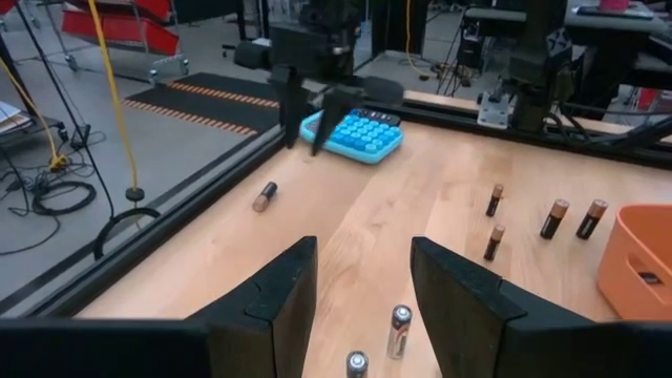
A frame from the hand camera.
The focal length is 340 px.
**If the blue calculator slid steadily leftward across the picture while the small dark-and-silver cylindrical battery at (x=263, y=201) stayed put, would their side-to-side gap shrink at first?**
yes

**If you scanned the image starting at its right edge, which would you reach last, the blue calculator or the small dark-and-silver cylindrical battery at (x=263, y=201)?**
the small dark-and-silver cylindrical battery

